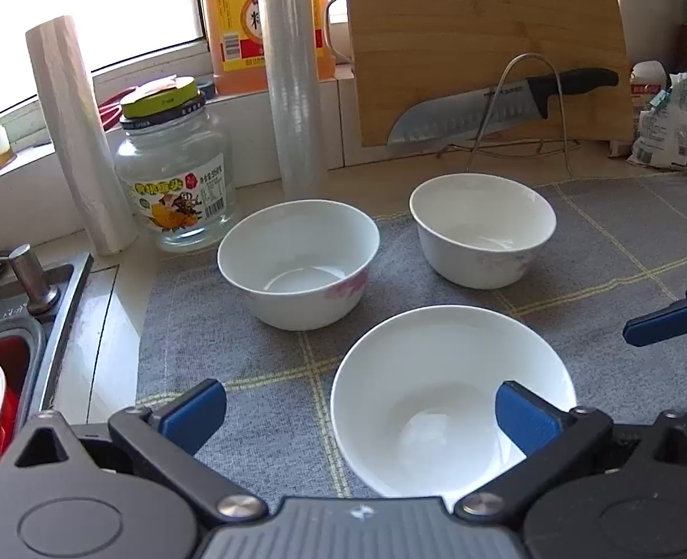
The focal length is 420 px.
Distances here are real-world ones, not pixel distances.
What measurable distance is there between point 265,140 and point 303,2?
0.563ft

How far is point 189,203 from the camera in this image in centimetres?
34.2

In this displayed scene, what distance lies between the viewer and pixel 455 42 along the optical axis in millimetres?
359

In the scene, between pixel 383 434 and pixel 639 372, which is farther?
pixel 639 372

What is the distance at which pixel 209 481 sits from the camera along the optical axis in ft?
0.220

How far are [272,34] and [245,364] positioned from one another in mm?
264

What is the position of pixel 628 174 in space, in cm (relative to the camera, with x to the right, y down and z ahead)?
(37.0, -14.0, 43.9)

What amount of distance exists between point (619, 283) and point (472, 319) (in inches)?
7.11

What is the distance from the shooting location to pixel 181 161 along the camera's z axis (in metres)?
0.321

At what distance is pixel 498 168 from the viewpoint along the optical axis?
0.451 meters

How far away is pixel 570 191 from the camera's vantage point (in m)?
0.406

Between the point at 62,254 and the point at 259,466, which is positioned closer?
the point at 259,466

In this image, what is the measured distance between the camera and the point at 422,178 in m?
0.444

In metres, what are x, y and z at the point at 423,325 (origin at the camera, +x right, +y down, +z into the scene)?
(0.041, 0.024, 0.211)

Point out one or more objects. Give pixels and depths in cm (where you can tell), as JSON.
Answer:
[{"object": "cutting board", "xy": [483, 44], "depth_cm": 36.1}, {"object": "grey checked mat", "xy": [617, 256], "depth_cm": 31.5}, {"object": "knife", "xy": [500, 106], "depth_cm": 37.7}, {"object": "glass jar", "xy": [177, 178]}]

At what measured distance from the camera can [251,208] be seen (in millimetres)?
421

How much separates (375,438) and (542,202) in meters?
0.216

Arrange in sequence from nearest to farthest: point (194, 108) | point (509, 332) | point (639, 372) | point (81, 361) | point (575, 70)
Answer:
1. point (509, 332)
2. point (639, 372)
3. point (81, 361)
4. point (194, 108)
5. point (575, 70)
